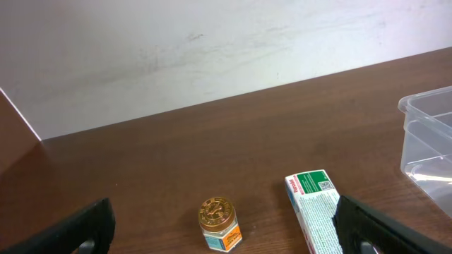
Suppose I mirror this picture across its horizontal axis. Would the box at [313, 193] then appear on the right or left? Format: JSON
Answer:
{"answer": "right"}
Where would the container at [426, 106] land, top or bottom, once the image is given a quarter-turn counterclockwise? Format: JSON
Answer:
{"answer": "top"}
